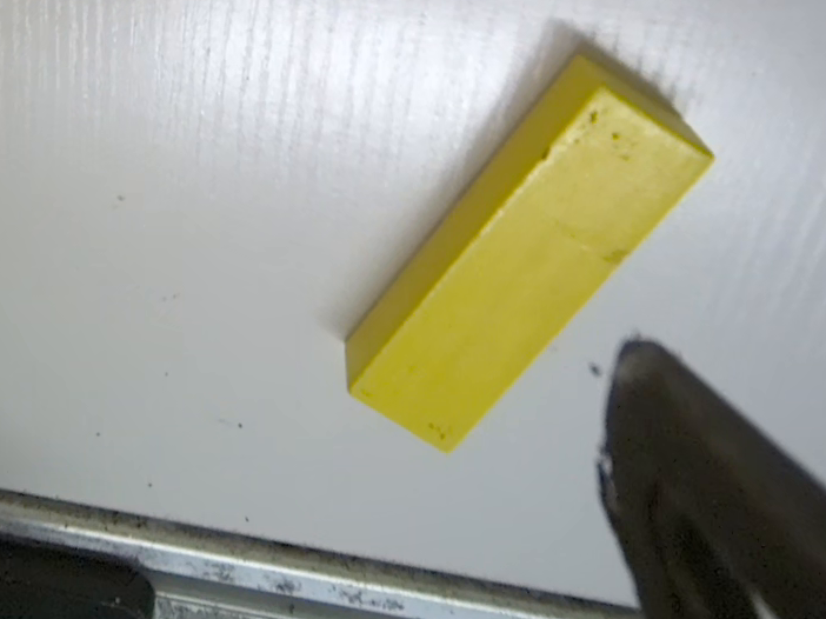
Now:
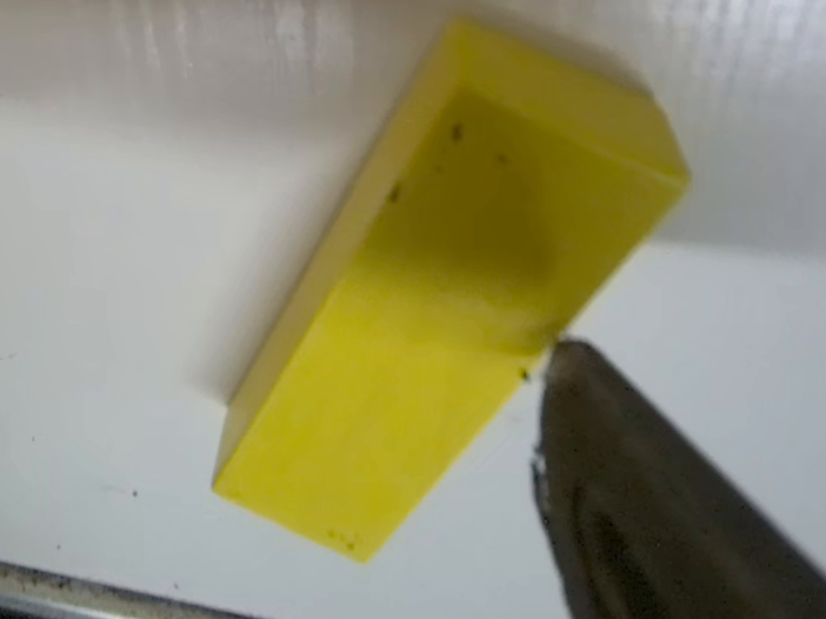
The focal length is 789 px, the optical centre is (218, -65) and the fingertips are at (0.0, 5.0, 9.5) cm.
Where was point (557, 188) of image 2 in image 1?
[639, 157]
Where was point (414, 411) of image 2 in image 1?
[517, 318]
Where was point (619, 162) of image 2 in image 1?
[676, 144]
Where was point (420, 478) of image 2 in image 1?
[509, 372]
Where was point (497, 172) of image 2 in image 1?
[608, 141]
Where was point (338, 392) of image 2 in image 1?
[467, 304]
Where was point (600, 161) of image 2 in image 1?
[665, 141]
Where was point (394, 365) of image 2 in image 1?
[511, 282]
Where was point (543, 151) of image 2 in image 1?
[636, 131]
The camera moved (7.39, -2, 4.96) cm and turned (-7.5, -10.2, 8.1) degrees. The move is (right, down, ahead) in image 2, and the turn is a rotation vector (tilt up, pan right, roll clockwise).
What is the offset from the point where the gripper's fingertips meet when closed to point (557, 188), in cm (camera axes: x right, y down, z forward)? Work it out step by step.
In image 1: (639, 157)
Lens distortion: small
Corrected for the turn = (639, 157) rotated by (7.5, 10.2, -8.1) degrees = (850, -8)
Shift in x = 850 - 557 = 293 px
Pixels from centre = 850 - 218 = 632 px
Depth = (focal length * move right - pixels from centre * move ahead) / shift = (789 * 7.39 - 632 * 4.96) / 293 = (5830.71 - 3134.72) / 293 = 2695.99 / 293 = 9.2 cm
Right of the camera ~ 4.0 cm
Down from the camera ~ 2.8 cm
Offset = (right, down, depth) - fingertips = (4.0, 2.8, 9.2) - (0.0, 5.0, 9.5) = (4.0, -2.2, -0.3) cm
Between the fingers? no
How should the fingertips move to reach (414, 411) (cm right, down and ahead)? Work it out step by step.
In image 1: (517, 318)
Lens distortion: small
Corrected for the turn = (517, 318) rotated by (7.5, 10.2, -8.1) degrees = (718, 169)
Shift in x = 718 - 414 = 304 px
Pixels from centre = 718 - 218 = 500 px
Depth = (focal length * move right - pixels from centre * move ahead) / shift = (789 * 7.39 - 500 * 4.96) / 304 = (5830.71 - 2480) / 304 = 3350.71 / 304 = 11.0 cm
Right of the camera ~ 2.7 cm
Down from the camera ~ 6.2 cm
Offset = (right, down, depth) - fingertips = (2.7, 6.2, 11.0) - (0.0, 5.0, 9.5) = (2.7, 1.2, 1.5) cm
Between the fingers? maybe
